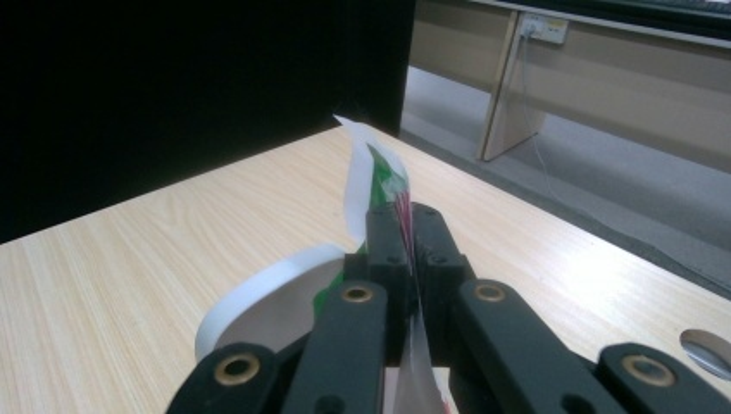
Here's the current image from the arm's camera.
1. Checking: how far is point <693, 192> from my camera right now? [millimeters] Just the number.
1859
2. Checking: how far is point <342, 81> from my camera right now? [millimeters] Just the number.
1423
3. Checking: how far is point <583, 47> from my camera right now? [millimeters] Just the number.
1439
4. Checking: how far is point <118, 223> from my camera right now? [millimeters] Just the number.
428
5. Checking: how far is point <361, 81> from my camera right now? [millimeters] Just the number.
1521
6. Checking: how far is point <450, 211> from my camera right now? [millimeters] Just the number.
477
